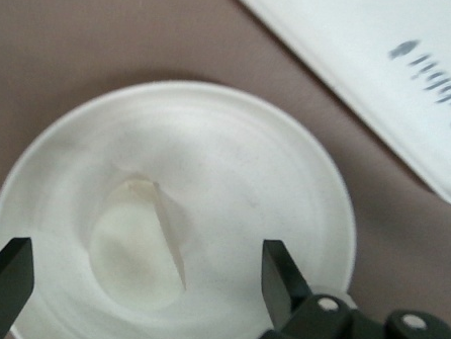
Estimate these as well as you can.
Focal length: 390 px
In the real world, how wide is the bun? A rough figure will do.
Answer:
I'd put it at 4 centimeters.
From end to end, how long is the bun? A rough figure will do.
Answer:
6 centimeters or so.
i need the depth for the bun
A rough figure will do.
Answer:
Roughly 20 centimeters.
